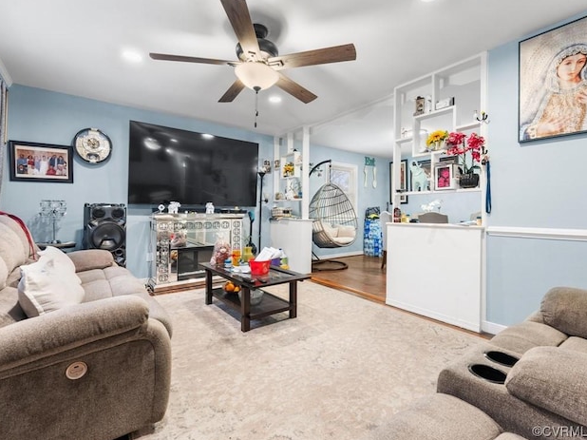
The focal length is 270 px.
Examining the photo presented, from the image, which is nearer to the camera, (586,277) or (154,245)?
(586,277)

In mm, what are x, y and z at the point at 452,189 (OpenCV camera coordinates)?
(1531, -292, 2631)

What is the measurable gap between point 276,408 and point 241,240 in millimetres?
3218

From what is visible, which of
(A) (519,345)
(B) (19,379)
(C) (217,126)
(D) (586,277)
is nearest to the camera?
(B) (19,379)

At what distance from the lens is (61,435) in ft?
3.46

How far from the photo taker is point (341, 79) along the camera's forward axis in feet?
9.60

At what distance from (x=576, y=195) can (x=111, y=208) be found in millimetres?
4553

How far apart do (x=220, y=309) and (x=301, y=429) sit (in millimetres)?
1817

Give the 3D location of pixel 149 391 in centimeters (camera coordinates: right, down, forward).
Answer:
(-65, 77, 125)

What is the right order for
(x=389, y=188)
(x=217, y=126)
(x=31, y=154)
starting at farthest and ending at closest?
(x=389, y=188) > (x=217, y=126) > (x=31, y=154)

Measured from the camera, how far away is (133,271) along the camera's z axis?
3932 millimetres

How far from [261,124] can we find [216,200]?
1.49m

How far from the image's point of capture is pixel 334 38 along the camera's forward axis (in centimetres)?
224

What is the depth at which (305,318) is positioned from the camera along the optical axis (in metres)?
2.68

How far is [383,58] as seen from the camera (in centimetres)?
253

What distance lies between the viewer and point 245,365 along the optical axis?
1.87m

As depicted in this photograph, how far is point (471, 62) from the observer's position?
255cm

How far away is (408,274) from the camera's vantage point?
2.94 metres

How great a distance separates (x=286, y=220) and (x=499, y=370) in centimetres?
404

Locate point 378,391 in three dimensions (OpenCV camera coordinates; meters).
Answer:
(0.50, 1.00, 1.61)

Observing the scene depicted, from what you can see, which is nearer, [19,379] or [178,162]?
[19,379]

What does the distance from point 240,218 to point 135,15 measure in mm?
2888
